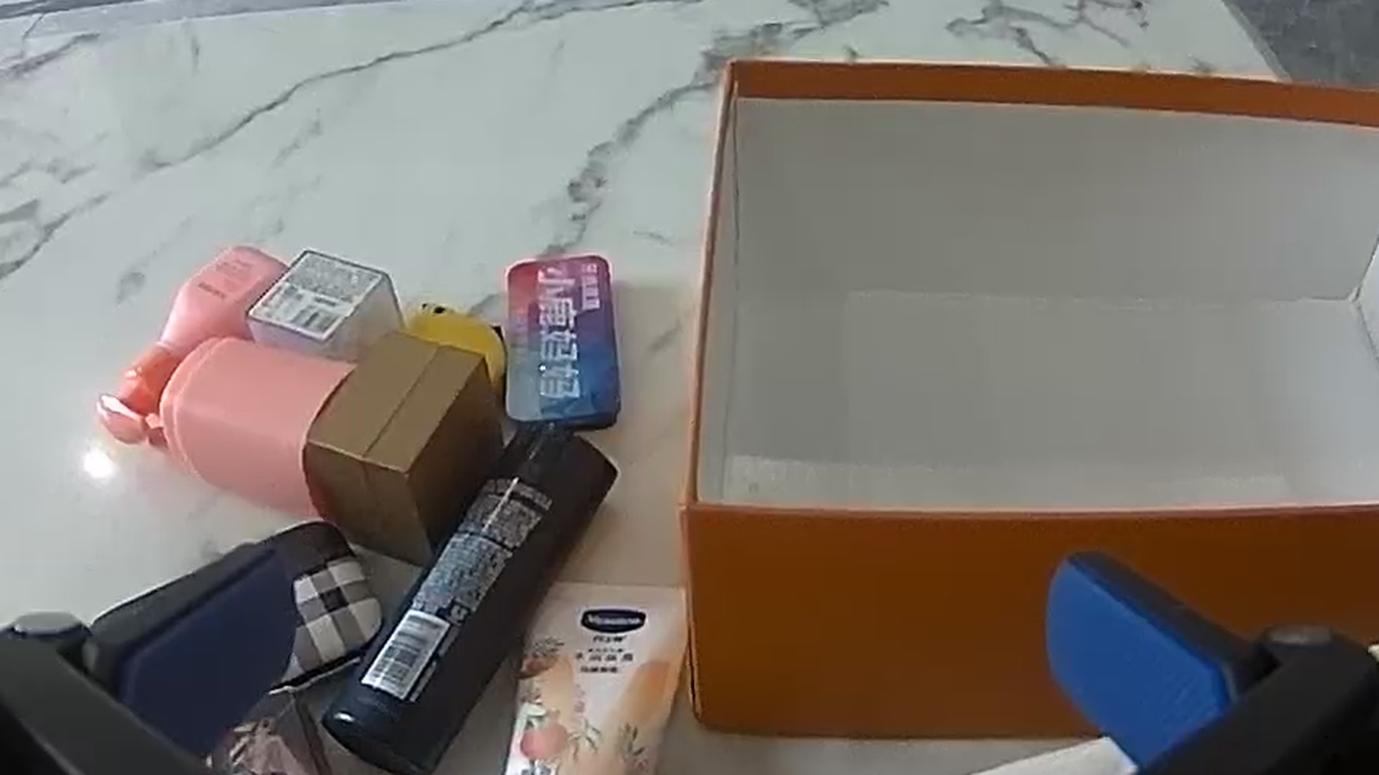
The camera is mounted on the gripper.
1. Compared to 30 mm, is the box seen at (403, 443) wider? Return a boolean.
true
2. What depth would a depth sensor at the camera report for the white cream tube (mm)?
362 mm
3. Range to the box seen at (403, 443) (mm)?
378 mm
